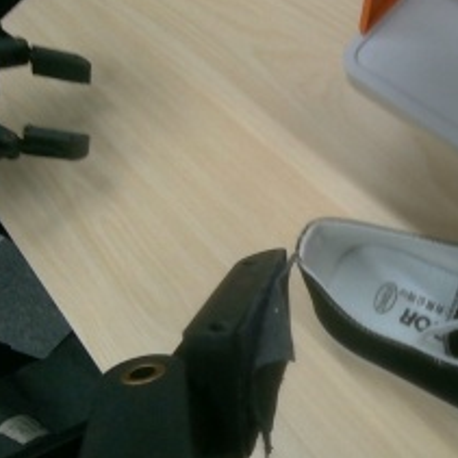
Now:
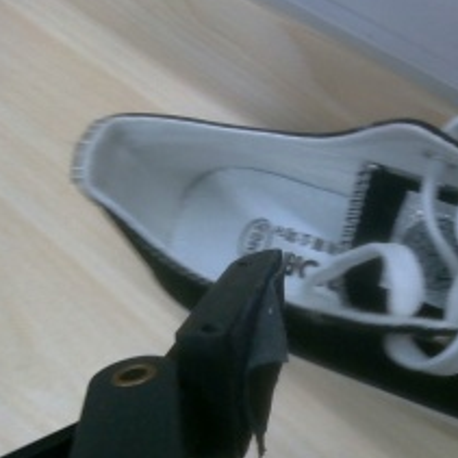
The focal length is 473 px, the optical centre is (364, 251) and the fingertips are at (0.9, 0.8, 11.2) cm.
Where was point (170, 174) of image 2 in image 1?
[336, 249]
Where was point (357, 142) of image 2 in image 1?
out of view
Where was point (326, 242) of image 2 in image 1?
[436, 304]
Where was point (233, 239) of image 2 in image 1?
[370, 295]
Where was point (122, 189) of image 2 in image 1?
[313, 261]
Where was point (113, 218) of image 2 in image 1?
[309, 281]
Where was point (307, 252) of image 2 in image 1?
[421, 310]
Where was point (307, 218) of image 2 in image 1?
[425, 286]
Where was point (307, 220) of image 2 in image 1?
[425, 288]
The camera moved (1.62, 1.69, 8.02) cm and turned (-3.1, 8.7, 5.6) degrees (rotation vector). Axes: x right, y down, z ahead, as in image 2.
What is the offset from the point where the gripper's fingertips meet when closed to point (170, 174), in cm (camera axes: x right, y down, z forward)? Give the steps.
Same point in image 1: (336, 249)
Lens distortion: small
Corrected for the turn = (336, 249) rotated by (3.1, -8.7, -5.6) degrees = (261, 229)
Parallax in x = 261 - 170 = 91 px
Pixels from centre = 261 - 364 = -103 px
Depth = (focal length * move right - pixels from centre * move ahead) / parallax = (473 * 1.62 - (-103) * 8.02) / 91 = (766.26 - (-826.06)) / 91 = 1592.32 / 91 = 17.5 cm
Right of the camera = (x - centre x) * depth / focal length = (170 - 364) * 17.5 / 473 = -7.2 cm
Down from the camera = (y - centre y) * depth / focal length = (174 - 251) * 17.5 / 473 = -2.8 cm
From the fingertips = (right, down, depth) - fingertips = (-7.2, -2.8, 17.5) - (0.9, 0.8, 11.2) = (-8.1, -3.6, 6.3) cm
Between the fingers? no
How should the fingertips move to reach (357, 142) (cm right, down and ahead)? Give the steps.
Same point in image 1: out of view, so can't triangulate
Depth: about 14.1 cm
Right of the camera = (x - centre x) * depth / focal length = (357 - 364) * 14.1 / 473 = -0.2 cm
Down from the camera = (y - centre y) * depth / focal length = (142 - 251) * 14.1 / 473 = -3.2 cm
From the fingertips = (right, down, depth) - fingertips = (-0.2, -3.2, 14.1) - (0.9, 0.8, 11.2) = (-1.1, -4.0, 2.9) cm
Between the fingers? no
